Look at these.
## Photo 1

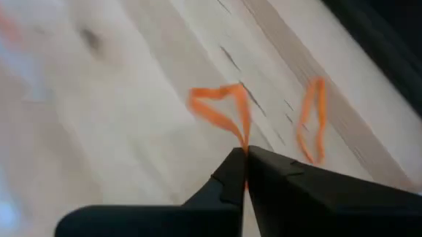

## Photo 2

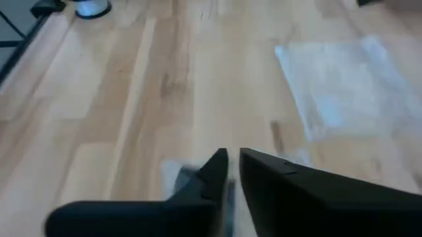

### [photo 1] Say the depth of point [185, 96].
Estimated at 8.0 inches.

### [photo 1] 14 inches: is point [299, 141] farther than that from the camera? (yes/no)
no

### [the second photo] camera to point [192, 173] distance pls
Estimated at 8.6 inches.

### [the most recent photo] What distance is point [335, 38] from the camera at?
It's 13.2 inches away.

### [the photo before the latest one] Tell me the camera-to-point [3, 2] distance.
8.5 inches or so.

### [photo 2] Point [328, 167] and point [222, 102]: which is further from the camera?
That's point [222, 102].

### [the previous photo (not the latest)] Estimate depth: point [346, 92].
Close to 8.4 inches.

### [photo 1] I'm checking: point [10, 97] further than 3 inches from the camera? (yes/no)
yes

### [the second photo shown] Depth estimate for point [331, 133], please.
Estimated at 9.5 inches.

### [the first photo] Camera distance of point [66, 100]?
The camera is 7.7 inches from point [66, 100].

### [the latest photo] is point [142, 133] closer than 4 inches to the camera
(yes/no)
no

